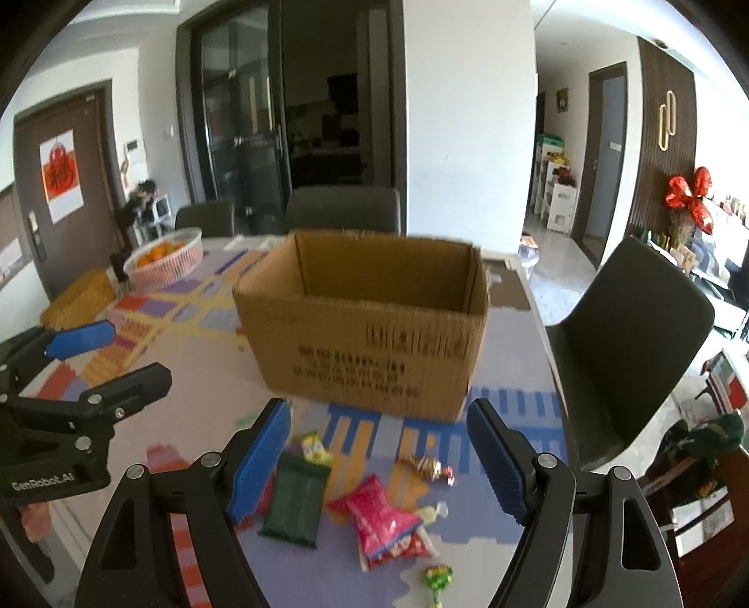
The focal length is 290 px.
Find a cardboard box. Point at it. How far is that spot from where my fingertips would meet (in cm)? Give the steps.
Where the fingertips would meet: at (381, 401), depth ≈ 12.9 cm
Cardboard box: at (370, 322), depth ≈ 22.6 cm
Ahead = object depth − fingertip depth = 22.6 − 12.9 = 9.7 cm
Right of the fingertips ≈ -0.8 cm
Down from the fingertips ≈ -3.6 cm
Distance = √(ahead² + right² + down²) = √(9.7² + (-0.8)² + (-3.6)²) = 10.4 cm
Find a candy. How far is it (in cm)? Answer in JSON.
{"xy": [427, 467], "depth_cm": 24.5}
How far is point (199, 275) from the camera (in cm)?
61.8
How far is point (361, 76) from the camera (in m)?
1.179
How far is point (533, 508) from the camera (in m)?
0.055
